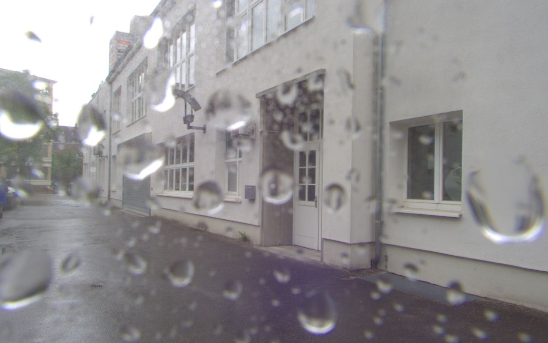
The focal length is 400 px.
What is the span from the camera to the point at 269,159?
9734 millimetres

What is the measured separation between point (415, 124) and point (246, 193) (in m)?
4.50

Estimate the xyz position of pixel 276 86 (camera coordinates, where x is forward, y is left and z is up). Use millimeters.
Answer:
(9247, -52, 1847)

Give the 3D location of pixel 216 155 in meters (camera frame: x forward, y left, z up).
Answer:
(12.06, 1.74, 0.47)

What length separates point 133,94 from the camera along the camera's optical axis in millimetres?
23402

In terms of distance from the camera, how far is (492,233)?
5619mm

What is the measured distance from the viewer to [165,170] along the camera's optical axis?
58.3 ft

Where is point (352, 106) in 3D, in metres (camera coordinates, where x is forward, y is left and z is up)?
(7.11, -1.34, 1.07)

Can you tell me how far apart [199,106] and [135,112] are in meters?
11.6

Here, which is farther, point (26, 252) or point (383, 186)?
point (26, 252)

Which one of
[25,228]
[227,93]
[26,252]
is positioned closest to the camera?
[26,252]

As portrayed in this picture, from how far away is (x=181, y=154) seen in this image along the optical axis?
15.7m

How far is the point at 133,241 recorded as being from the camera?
10.2 meters

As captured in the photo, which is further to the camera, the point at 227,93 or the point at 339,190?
the point at 227,93

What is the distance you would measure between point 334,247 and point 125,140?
19.3 m

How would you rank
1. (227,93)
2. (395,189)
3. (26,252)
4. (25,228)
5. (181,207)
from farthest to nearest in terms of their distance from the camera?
(181,207), (25,228), (227,93), (26,252), (395,189)

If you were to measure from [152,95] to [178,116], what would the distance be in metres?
4.15

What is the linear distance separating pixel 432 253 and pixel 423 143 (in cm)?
589

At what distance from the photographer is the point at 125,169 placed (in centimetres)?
2344

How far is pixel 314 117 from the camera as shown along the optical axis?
420 inches

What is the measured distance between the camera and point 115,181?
27.2 meters

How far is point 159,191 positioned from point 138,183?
12.1 ft

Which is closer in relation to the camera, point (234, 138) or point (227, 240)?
point (227, 240)
